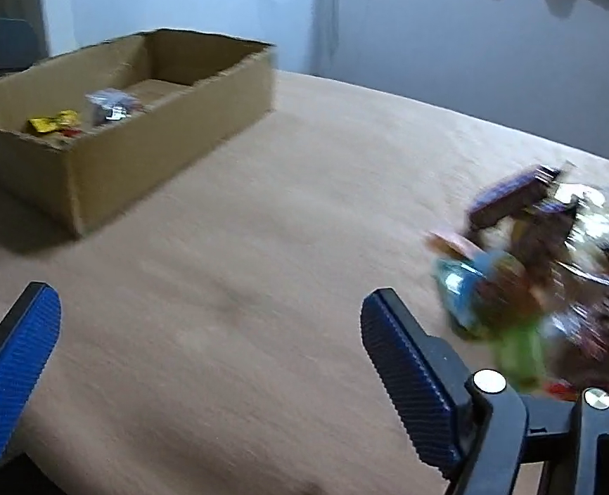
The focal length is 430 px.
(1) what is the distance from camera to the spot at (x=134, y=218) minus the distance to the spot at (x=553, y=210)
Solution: 0.067 m
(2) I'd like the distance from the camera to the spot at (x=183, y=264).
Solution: 0.223 m
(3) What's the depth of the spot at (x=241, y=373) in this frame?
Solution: 0.176 m
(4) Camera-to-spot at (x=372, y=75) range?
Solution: 0.850 m
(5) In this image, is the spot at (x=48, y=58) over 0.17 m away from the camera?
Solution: yes
